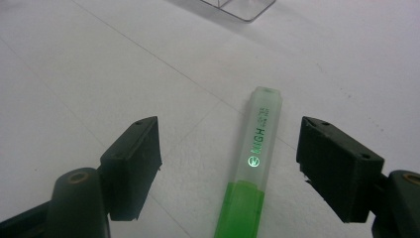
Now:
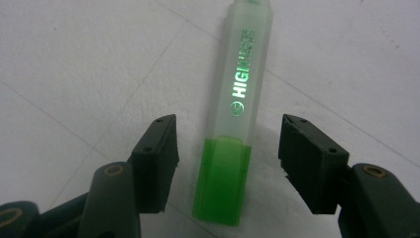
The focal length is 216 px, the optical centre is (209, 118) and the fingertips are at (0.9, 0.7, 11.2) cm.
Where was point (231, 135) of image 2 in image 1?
[248, 180]
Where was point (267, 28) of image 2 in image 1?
[278, 108]
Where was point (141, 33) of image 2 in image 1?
[188, 105]
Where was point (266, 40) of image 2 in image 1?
[277, 116]
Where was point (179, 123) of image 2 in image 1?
[208, 171]
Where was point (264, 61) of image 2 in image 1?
[276, 131]
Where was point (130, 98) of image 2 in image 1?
[173, 148]
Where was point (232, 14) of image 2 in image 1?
[253, 98]
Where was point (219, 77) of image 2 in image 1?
[241, 138]
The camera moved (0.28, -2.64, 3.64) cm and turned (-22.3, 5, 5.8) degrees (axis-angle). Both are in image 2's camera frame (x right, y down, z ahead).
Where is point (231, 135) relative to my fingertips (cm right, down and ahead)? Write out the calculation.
Same point in image 1: (248, 180)
Lens distortion: small
Without the rotation = (248, 180) rotated by (22.3, -5, -5.8) degrees = (229, 91)
Shift in y = 91 − 135 = -44 px
Pixels from centre = 91 − 118 = -27 px
Depth = (focal length × move down − pixels from centre × move ahead) / shift = (216 × (-2.64) − (-27) × 3.64) / (-44) = (-570.24 − (-98.28)) / (-44) = -471.96 / (-44) = 10.7 cm
Right of the camera = (x − centre x) × depth / focal length = (231 − 209) × 10.7 / 216 = 1.1 cm
Down from the camera = (y − centre y) × depth / focal length = (135 − 118) × 10.7 / 216 = 0.8 cm
From the fingertips = (right, down, depth) − fingertips = (1.1, 0.8, 10.7) − (0.9, 0.7, 11.2) = (0.2, 0.1, -0.5) cm
Would closing now pinch that exact spot? yes
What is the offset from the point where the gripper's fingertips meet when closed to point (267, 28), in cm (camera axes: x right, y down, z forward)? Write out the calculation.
Same point in image 1: (278, 108)
Lens distortion: small
Without the rotation = (278, 108) rotated by (22.3, -5, -5.8) degrees = (258, 12)
Shift in y = 12 − 28 = -16 px
Pixels from centre = 12 − 118 = -106 px
Depth = (focal length × move down − pixels from centre × move ahead) / shift = (216 × (-2.64) − (-106) × 3.64) / (-16) = (-570.24 − (-385.84)) / (-16) = -184.4 / (-16) = 11.5 cm
Right of the camera = (x − centre x) × depth / focal length = (267 − 209) × 11.5 / 216 = 3.1 cm
Down from the camera = (y − centre y) × depth / focal length = (28 − 118) × 11.5 / 216 = -4.8 cm
From the fingertips = (right, down, depth) − fingertips = (3.1, -4.8, 11.5) − (0.9, 0.7, 11.2) = (2.2, -5.5, 0.3) cm
Would closing now pinch that exact spot? no
